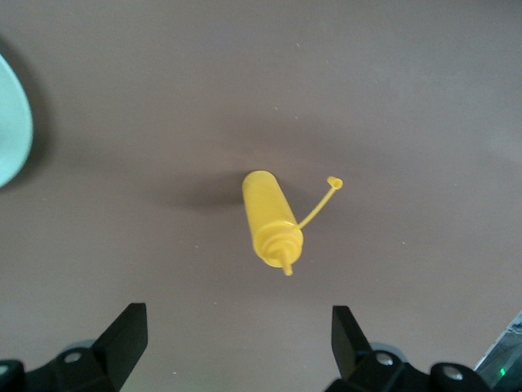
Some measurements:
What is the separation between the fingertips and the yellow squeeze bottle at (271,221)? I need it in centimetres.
14 cm.
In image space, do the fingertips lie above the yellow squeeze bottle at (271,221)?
No.
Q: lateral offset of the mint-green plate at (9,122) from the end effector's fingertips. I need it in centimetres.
26 cm to the left.
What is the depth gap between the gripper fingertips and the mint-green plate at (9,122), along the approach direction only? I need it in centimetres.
19 cm.
